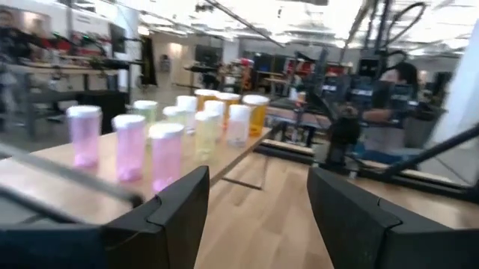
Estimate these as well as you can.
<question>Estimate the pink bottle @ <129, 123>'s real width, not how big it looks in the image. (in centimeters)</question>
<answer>roughly 2.4 cm</answer>
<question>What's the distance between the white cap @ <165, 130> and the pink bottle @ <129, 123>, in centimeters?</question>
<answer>roughly 3.8 cm</answer>
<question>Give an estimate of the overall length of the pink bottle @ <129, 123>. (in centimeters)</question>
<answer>roughly 6.4 cm</answer>
